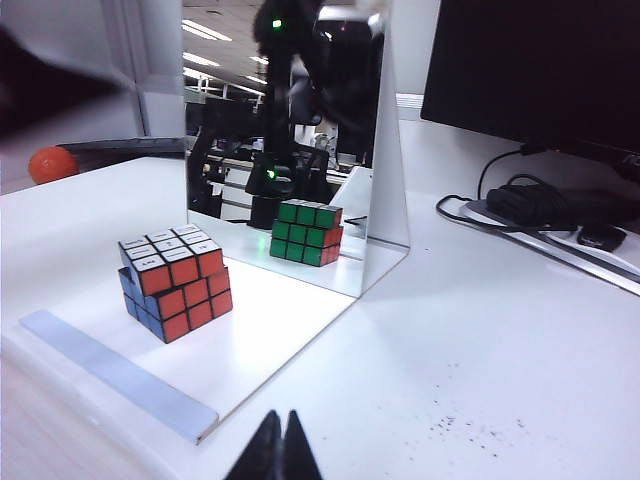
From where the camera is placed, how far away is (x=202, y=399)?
0.26 m

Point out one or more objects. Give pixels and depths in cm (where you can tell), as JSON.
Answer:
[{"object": "cube", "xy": [175, 281], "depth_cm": 30.1}, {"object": "mirror", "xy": [290, 130]}]

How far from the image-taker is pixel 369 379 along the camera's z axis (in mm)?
276

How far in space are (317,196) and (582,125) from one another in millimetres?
256

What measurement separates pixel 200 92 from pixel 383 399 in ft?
0.99

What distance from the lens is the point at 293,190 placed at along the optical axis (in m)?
0.42

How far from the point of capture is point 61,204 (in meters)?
0.56

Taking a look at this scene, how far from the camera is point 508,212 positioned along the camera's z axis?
1.509 feet

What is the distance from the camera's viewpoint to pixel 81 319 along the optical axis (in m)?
0.34

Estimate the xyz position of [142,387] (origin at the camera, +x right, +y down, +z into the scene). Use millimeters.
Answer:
(-109, 88, 271)

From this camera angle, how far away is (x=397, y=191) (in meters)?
0.40

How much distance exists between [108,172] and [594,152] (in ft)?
2.04

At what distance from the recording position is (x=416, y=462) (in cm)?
22.4

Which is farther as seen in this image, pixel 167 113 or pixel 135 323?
pixel 167 113

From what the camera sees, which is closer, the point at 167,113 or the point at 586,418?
the point at 586,418

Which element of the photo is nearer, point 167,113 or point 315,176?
point 315,176

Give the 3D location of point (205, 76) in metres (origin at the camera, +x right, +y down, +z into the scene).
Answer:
(-0.105, -0.141, 0.397)

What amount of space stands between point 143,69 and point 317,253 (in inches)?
29.10
